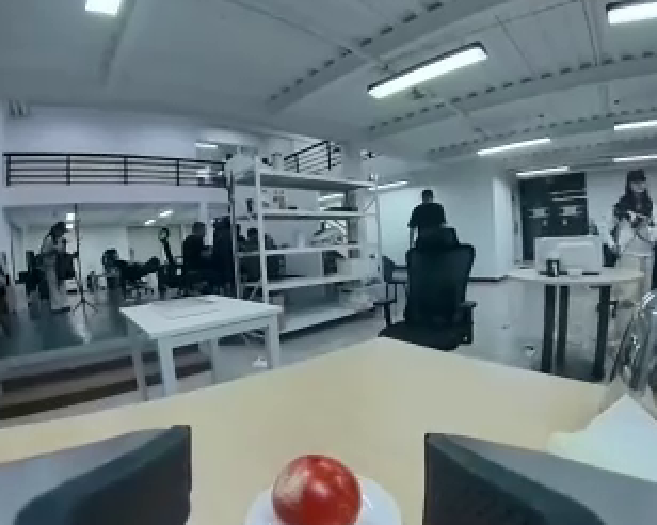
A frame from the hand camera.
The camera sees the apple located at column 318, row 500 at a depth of 0.2 m.
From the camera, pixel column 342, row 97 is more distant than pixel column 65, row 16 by 2.2 m.
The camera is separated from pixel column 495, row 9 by 1.9 m.
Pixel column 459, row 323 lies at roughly 2.1 m from the camera.
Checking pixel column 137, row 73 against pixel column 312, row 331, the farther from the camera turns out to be pixel column 312, row 331.
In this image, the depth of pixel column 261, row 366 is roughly 2.7 m.
